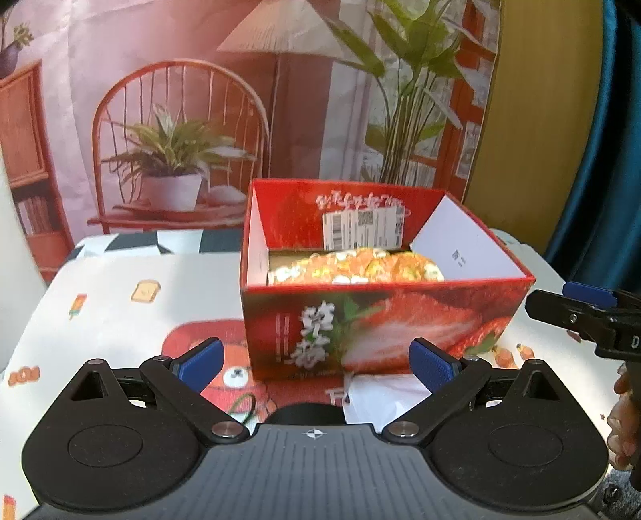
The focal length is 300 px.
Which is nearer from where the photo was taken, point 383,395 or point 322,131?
point 383,395

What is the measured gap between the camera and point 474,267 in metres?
0.354

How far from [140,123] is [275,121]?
0.288 m

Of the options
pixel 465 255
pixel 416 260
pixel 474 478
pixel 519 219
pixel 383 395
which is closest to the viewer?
pixel 474 478

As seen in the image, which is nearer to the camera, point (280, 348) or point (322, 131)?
point (280, 348)

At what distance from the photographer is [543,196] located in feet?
1.961

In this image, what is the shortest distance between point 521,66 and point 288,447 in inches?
32.64

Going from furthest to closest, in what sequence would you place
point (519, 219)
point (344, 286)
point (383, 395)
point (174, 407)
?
point (519, 219), point (383, 395), point (344, 286), point (174, 407)

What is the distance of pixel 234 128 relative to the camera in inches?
21.33

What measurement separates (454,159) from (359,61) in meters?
0.331

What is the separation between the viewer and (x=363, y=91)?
533mm

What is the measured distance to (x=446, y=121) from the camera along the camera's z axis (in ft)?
1.922

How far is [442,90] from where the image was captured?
537 mm

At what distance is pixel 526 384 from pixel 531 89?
0.772m

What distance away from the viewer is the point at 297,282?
0.346 meters

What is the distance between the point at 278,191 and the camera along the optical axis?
40.5cm

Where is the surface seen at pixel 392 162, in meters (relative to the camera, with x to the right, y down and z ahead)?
(0.175, -0.245, 0.639)

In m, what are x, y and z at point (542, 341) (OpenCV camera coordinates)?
(0.353, 0.112, 0.359)

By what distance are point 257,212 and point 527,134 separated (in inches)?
26.39

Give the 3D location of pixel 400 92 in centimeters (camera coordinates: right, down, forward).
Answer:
(18.0, -37.7, 53.8)

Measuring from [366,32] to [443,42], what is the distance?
177mm

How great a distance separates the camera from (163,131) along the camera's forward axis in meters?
0.511

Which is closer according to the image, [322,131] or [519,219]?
[322,131]
